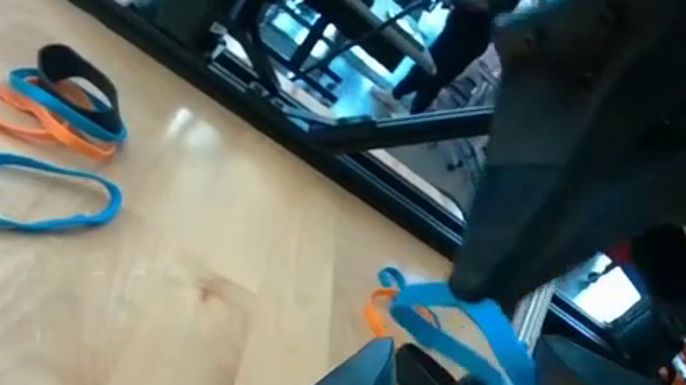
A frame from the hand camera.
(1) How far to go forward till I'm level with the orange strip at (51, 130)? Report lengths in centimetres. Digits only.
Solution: 17.0
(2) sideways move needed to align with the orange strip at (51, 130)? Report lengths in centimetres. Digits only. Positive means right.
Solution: -18.9
